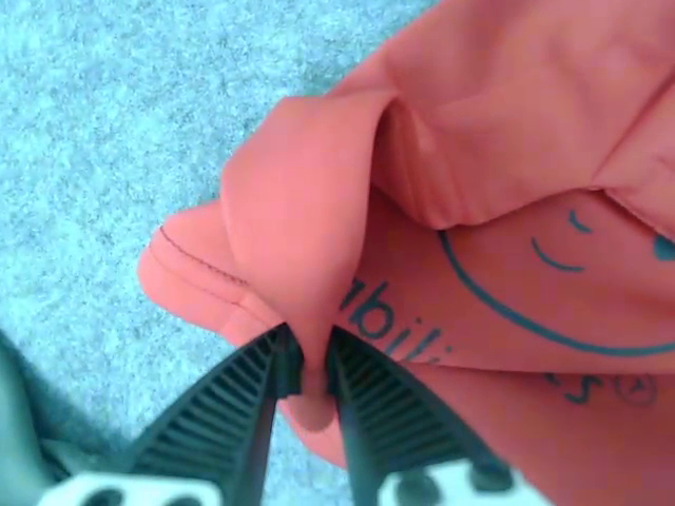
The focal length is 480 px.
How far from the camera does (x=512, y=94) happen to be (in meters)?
0.15

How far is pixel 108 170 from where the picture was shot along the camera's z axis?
0.615 ft

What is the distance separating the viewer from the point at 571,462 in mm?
137

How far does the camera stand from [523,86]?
0.478 ft

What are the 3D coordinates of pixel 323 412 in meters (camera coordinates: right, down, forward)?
(-0.003, 0.043, 0.128)

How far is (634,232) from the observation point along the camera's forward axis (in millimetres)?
142

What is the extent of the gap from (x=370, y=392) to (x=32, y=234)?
0.16 m

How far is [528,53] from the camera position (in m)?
0.15

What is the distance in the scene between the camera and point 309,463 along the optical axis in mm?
167

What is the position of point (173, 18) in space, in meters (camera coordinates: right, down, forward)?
(-0.063, -0.092, 0.186)

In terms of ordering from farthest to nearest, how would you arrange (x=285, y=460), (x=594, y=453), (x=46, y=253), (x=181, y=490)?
1. (x=46, y=253)
2. (x=285, y=460)
3. (x=594, y=453)
4. (x=181, y=490)

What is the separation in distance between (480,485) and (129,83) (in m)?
0.18

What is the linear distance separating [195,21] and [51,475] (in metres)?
0.17

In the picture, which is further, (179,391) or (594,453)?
(179,391)

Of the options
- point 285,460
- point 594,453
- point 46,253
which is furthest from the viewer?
point 46,253

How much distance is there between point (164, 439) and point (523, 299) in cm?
10.7

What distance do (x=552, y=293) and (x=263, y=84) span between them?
0.12 m

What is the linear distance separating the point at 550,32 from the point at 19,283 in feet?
0.70

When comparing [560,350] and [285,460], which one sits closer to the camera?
[560,350]

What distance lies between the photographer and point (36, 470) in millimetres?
169

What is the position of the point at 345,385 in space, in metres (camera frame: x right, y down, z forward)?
(0.002, 0.029, 0.104)

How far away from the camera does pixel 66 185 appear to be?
7.50 inches
